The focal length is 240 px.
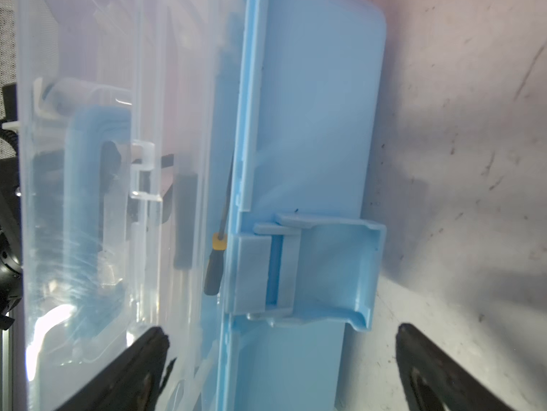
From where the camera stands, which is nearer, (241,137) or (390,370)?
(241,137)

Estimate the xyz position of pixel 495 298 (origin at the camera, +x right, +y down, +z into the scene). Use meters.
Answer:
(0.087, 0.034, 0.093)

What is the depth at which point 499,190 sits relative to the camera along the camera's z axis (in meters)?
0.092

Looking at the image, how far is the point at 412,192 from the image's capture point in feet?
0.404

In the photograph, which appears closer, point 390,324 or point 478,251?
point 478,251

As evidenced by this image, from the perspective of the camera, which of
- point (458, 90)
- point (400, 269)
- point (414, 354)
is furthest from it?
point (400, 269)

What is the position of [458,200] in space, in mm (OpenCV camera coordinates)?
(81, -2, 105)

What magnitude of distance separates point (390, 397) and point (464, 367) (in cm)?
4.9

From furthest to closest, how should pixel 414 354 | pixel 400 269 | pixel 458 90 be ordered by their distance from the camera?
pixel 400 269, pixel 458 90, pixel 414 354

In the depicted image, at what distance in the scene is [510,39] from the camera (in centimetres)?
8.9

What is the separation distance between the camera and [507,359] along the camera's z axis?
0.293ft

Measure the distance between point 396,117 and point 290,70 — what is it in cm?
6.9

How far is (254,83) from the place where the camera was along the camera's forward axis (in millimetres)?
92

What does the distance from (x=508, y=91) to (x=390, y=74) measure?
5.7cm

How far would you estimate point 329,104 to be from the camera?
11.0 centimetres

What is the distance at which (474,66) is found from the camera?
3.90 inches

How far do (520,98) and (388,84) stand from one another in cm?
6.1

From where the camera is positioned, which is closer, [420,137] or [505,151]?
[505,151]

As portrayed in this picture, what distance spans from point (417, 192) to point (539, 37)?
6.6cm

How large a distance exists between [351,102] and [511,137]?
6.2 centimetres

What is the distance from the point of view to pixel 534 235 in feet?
0.273

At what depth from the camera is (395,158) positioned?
0.131 meters

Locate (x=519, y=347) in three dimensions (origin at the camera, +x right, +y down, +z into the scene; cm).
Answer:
(8.9, 4.8, 8.6)
